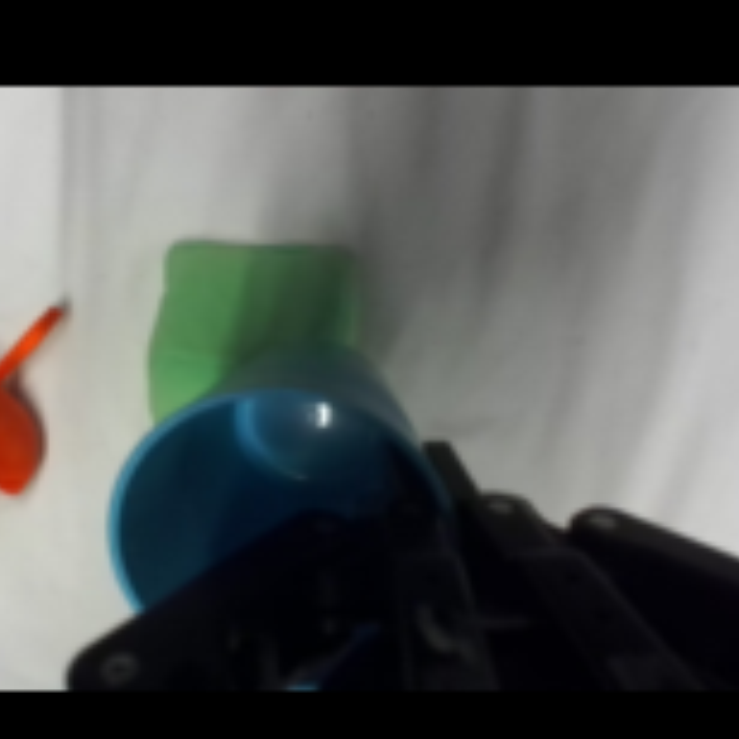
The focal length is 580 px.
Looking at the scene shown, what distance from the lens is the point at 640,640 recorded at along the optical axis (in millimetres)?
79

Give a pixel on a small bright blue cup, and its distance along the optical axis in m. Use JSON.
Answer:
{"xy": [251, 496], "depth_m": 0.182}

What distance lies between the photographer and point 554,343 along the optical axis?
0.268 m

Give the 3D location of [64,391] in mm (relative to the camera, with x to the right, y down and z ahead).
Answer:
(-144, 10, 264)

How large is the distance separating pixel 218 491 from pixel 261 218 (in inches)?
5.16

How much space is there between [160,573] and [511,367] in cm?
18.4

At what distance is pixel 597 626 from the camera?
3.22 inches

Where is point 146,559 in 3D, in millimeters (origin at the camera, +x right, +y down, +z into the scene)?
(-52, 45, 130)

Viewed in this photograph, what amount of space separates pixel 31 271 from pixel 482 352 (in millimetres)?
207

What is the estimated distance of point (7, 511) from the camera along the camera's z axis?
0.901ft

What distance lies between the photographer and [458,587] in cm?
8.8

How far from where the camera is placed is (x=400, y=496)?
11.9 cm

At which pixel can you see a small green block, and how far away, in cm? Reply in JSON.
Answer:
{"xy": [242, 319], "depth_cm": 22.7}

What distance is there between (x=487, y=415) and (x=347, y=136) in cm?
13.7

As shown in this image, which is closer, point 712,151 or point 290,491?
point 290,491

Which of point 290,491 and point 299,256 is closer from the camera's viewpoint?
point 290,491

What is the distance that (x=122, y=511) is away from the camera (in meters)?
0.123

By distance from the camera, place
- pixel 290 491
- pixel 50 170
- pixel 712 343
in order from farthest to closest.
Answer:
1. pixel 712 343
2. pixel 50 170
3. pixel 290 491

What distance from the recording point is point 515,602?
0.315ft
